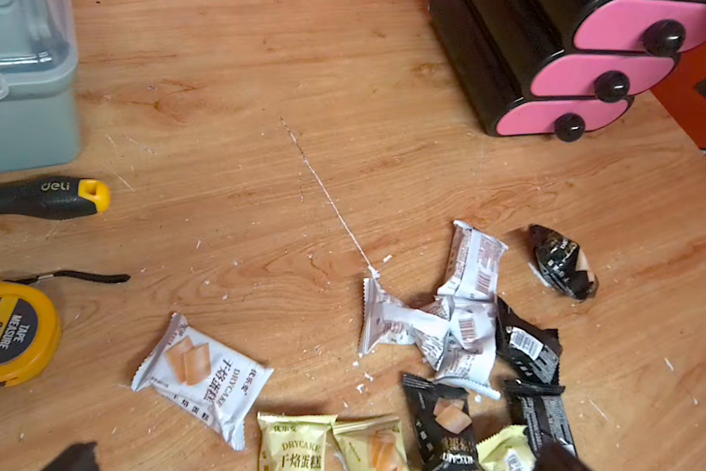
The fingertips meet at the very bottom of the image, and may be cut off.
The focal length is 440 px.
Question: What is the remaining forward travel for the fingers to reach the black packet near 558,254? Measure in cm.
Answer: Approximately 29.6 cm.

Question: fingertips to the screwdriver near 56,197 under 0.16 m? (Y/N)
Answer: N.

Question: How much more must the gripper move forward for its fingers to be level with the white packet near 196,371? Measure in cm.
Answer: Approximately 15.6 cm.

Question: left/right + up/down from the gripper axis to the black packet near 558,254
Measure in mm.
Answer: 238 mm right, 135 mm down.

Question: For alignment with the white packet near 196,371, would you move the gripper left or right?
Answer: Left.

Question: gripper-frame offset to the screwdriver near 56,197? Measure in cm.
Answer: 18.5 cm left, 4.8 cm down, 23.1 cm forward.

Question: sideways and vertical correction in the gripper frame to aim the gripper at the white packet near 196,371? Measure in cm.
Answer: 7.6 cm left, 13.4 cm down.

